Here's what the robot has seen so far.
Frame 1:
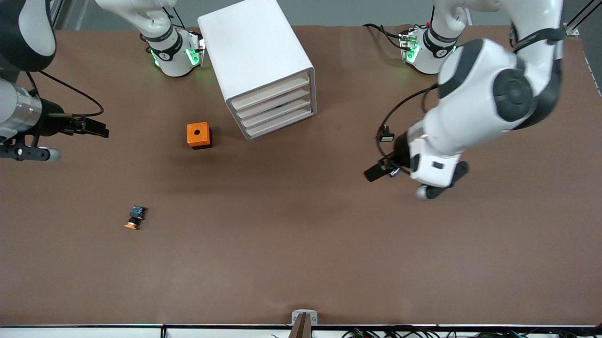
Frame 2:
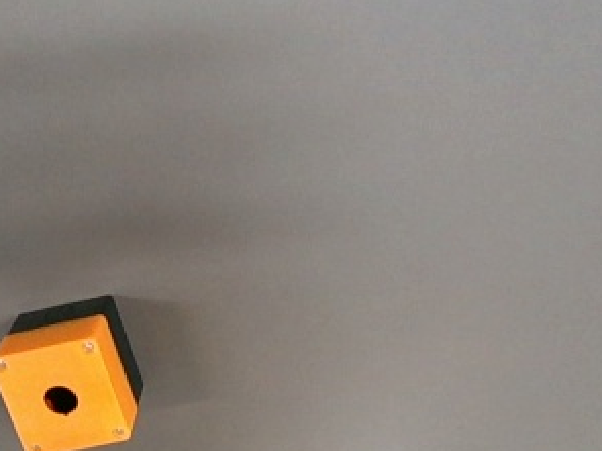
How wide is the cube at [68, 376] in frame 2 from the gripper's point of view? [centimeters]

8.8 centimeters

